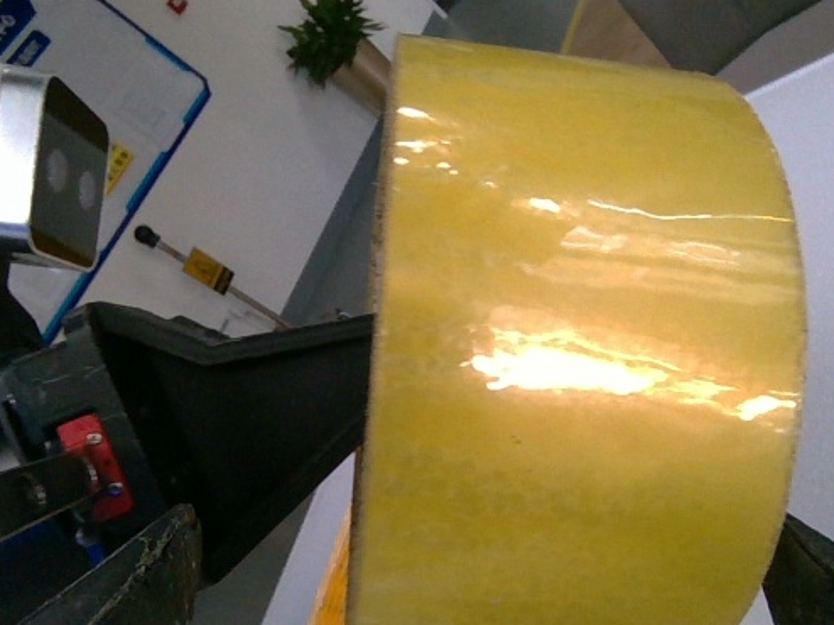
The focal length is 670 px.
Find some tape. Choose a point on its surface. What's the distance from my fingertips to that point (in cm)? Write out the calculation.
Where the fingertips would meet: pixel (476, 526), depth ≈ 10.0 cm
Tape: pixel (586, 367), depth ≈ 7.5 cm
Ahead = object depth - fingertip depth = 7.5 - 10.0 = -2.5 cm
Right of the fingertips ≈ 1.0 cm
Down from the fingertips ≈ -2.3 cm
Straight-line distance = √(ahead² + right² + down²) = √((-2.5)² + 1.0² + (-2.3)²) = 3.5 cm
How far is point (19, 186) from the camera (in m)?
0.14
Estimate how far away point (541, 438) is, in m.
0.07
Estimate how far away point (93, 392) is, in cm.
12.6
